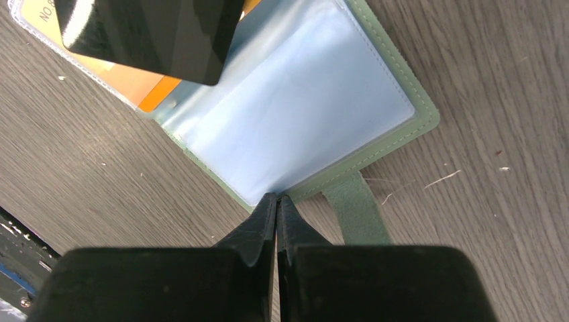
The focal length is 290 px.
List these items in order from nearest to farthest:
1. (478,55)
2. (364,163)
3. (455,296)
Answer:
(455,296), (478,55), (364,163)

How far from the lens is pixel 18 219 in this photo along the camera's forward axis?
0.21 m

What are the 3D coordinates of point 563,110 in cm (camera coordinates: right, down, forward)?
(10.8, -2.1, 11.0)

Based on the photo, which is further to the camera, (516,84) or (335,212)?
(335,212)

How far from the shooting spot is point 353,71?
0.11m

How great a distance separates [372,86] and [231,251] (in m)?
0.09

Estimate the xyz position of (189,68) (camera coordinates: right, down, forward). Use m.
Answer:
(-0.035, -0.037, 0.110)

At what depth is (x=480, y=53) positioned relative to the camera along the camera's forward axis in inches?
4.14

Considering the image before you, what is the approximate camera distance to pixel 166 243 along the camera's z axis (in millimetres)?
193

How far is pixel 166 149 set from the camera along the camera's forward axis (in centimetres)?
15.3

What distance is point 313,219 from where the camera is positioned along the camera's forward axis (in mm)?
160

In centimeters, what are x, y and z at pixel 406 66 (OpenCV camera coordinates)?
(4.6, -3.6, 10.6)

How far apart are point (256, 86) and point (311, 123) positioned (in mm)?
27

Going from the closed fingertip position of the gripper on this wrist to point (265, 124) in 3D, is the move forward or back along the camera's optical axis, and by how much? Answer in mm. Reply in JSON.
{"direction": "back", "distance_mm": 22}

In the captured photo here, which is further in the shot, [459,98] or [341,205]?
[341,205]

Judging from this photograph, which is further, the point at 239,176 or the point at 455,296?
the point at 239,176

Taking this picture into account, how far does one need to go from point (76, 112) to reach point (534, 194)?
0.23 m

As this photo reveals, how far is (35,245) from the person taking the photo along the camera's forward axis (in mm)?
222

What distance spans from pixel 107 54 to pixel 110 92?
0.139ft

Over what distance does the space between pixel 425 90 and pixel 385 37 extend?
0.03 m

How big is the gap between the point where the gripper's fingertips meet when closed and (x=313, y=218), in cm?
2.6

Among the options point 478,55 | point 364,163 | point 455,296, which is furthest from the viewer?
point 364,163

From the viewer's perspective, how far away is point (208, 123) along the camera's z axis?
13.1 centimetres

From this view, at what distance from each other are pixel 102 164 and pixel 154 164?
0.111ft

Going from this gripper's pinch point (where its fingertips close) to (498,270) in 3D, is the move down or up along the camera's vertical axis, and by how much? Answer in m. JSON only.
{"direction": "down", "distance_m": 0.039}

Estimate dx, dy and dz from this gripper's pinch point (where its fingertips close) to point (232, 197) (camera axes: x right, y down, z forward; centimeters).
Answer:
(-2.3, 0.0, 0.7)

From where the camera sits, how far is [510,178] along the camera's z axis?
0.419 feet
